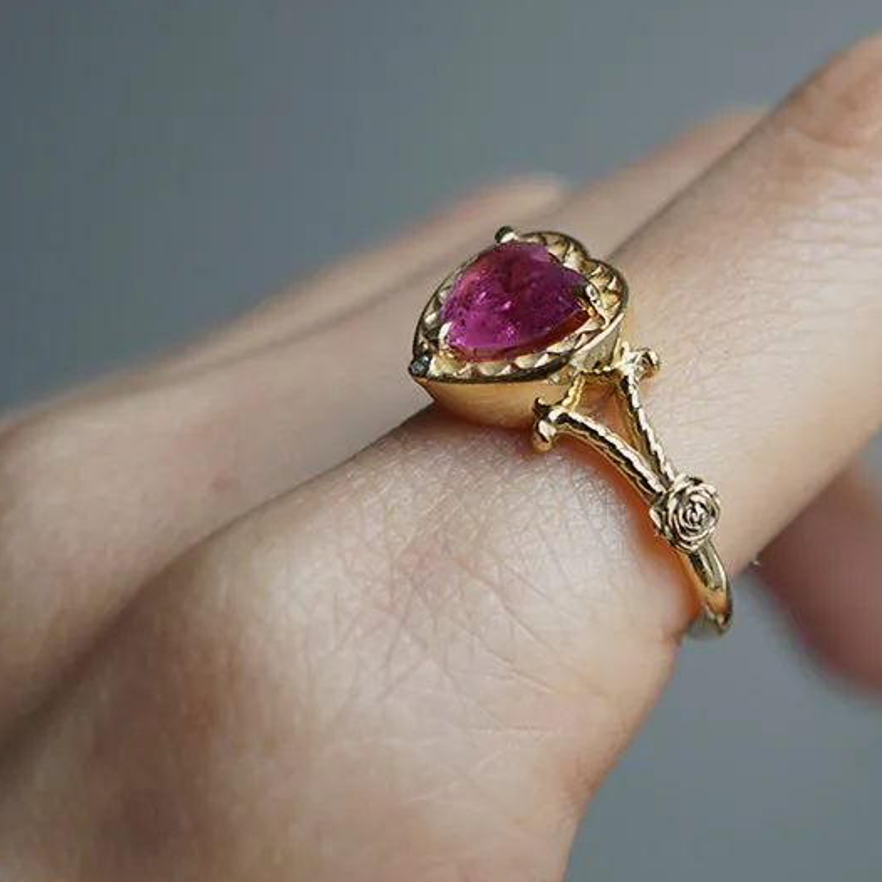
> how long the ring setting in real life
Give it in cm. Round it.
It's 2 centimetres long.
> Compute the depth of the ring setting in camera coordinates. Give it in cm. Round it.
The depth is 13 centimetres.
